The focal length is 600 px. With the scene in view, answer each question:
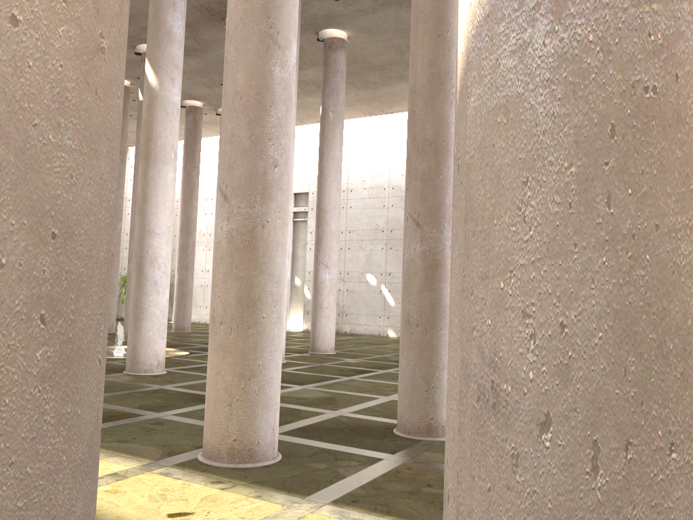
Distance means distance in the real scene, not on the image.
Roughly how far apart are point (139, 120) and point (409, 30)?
992 centimetres

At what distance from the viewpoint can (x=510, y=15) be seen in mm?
1689

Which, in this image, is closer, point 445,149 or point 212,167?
point 445,149

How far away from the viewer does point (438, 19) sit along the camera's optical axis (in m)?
8.00

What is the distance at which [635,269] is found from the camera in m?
1.51

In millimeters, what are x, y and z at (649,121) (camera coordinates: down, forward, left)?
(-353, 1530, -772)

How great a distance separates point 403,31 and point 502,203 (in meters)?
19.3

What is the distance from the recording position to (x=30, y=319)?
180cm

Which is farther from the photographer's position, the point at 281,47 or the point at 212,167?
the point at 212,167

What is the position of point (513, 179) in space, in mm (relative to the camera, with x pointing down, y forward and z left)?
(-221, 1641, -458)

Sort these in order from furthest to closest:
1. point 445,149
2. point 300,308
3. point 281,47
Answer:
point 300,308
point 445,149
point 281,47

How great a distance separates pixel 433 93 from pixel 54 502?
7.07 metres

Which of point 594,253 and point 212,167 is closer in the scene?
point 594,253

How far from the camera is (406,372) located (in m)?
7.85

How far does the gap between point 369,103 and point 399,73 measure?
386 cm

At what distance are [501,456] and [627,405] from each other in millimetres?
348

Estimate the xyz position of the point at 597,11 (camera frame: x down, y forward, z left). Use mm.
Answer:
(-648, 1563, -653)

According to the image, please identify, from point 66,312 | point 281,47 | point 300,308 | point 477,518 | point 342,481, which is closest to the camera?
point 477,518

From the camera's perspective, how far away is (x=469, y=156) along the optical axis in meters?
1.80

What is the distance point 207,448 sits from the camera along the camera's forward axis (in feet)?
20.4

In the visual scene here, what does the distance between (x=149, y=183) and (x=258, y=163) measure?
23.9 ft

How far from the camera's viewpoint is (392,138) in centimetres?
2975

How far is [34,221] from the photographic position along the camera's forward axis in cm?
181
